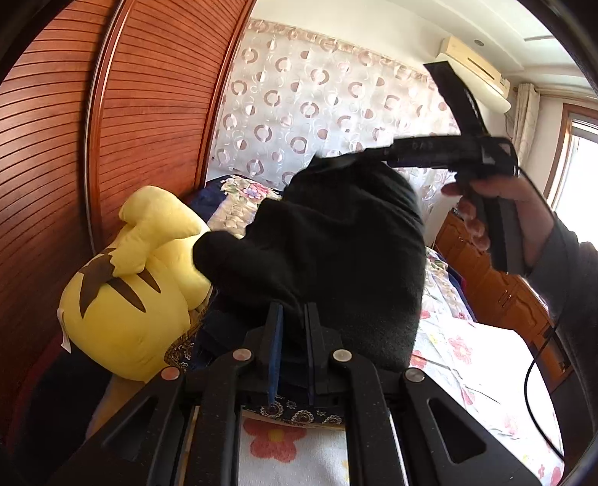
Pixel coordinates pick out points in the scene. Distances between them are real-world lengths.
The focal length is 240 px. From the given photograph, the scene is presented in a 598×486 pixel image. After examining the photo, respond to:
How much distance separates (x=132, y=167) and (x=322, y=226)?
0.67 meters

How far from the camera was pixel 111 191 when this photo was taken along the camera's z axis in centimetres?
48.8

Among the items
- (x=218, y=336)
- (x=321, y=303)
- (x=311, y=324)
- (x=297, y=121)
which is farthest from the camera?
(x=297, y=121)

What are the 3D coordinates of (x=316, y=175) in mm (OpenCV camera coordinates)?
(18, -70, 235)

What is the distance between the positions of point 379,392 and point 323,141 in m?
1.98

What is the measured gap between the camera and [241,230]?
0.85 metres

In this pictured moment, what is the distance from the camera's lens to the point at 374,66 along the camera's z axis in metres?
1.46

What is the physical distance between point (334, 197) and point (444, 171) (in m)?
2.13

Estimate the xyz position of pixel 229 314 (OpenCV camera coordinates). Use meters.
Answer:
(-0.044, 0.045, 0.141)

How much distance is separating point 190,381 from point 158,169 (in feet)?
2.79

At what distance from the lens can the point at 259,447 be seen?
5.33 inches

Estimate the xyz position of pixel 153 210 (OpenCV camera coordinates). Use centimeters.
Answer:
(-25.0, -5.8, 34.9)

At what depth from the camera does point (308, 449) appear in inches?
5.61

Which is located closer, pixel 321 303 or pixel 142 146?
pixel 321 303

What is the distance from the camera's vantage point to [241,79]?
1580 millimetres

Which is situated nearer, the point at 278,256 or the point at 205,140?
the point at 278,256

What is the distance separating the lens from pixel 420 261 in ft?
0.58

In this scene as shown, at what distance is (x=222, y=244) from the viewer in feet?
0.51

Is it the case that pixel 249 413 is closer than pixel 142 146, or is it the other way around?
pixel 249 413

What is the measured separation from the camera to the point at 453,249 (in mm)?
1805

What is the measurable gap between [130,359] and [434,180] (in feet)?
7.51

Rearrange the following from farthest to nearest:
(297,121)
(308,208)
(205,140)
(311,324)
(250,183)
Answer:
1. (297,121)
2. (250,183)
3. (205,140)
4. (308,208)
5. (311,324)

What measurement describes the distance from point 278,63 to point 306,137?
2.321ft
